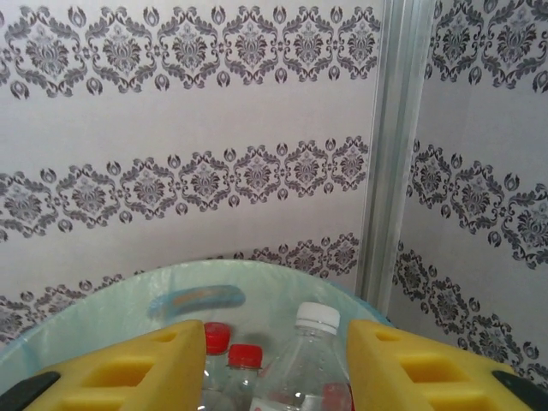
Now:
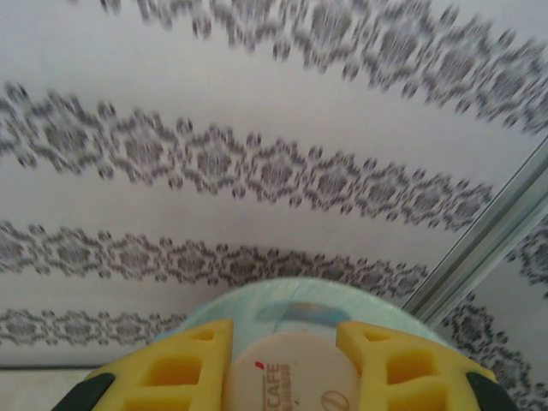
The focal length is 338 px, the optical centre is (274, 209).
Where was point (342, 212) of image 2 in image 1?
[232, 206]
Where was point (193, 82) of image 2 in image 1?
[35, 137]
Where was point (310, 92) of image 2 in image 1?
[136, 111]
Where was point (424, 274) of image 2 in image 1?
[355, 241]
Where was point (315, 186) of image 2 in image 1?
[190, 190]
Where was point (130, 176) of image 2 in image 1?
[23, 233]
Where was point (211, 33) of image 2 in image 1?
[30, 94]
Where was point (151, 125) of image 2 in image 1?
[18, 183]
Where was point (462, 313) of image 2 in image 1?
[402, 265]
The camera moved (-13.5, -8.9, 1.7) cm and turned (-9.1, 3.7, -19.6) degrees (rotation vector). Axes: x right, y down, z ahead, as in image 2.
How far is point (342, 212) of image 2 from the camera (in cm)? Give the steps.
Same point in image 1: (232, 206)
Lens distortion: small
With the camera's turn undone = (232, 206) rotated by (9.1, -3.7, 19.6) degrees = (222, 134)
Shift in x = 222 - 342 = -120 px
Pixels from centre = 222 - 274 = -52 px
Depth = (focal length * move right - pixels from centre * move ahead) / shift = (338 * (-13.5) - (-52) * 1.7) / (-120) = (-4563 - (-88.4)) / (-120) = -4474.6 / (-120) = 37.3 cm
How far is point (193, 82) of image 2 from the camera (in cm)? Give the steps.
Same point in image 1: (35, 137)
Lens distortion: small
With the camera's turn undone = (35, 137) rotated by (9.1, -3.7, 19.6) degrees = (36, -17)
Shift in x = 36 - 193 = -157 px
Pixels from centre = 36 - 274 = -238 px
Depth = (focal length * move right - pixels from centre * move ahead) / shift = (338 * (-13.5) - (-238) * 1.7) / (-157) = (-4563 - (-404.6)) / (-157) = -4158.4 / (-157) = 26.5 cm
